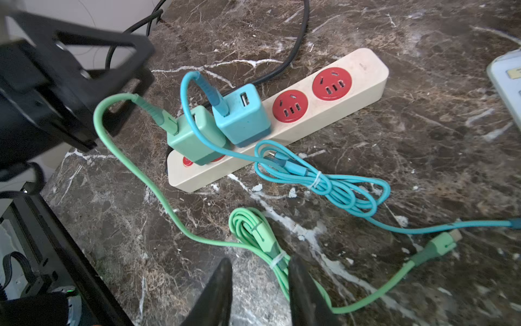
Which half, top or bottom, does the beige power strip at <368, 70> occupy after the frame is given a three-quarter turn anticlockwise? Bottom.
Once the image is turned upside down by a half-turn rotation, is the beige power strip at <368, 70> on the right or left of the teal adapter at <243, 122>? Left.
